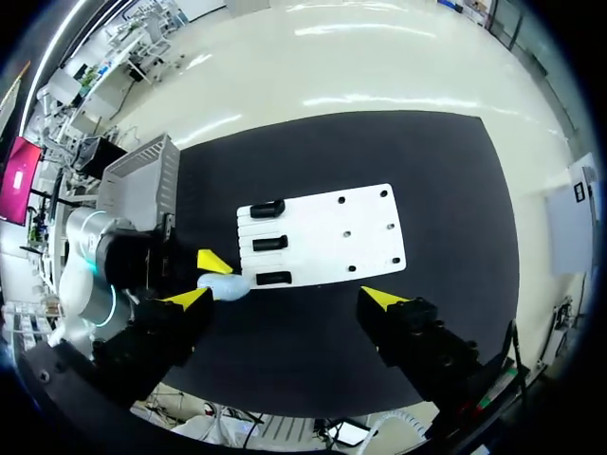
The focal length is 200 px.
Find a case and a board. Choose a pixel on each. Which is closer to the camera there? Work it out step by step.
Case: pixel (226, 285), depth ≈ 18.3 cm
Board: pixel (332, 232), depth ≈ 34.2 cm
Compare the depths: 18.3 < 34.2
Closer to the camera: case
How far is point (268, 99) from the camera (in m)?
1.385
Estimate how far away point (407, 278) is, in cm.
30.9
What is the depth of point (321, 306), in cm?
32.9
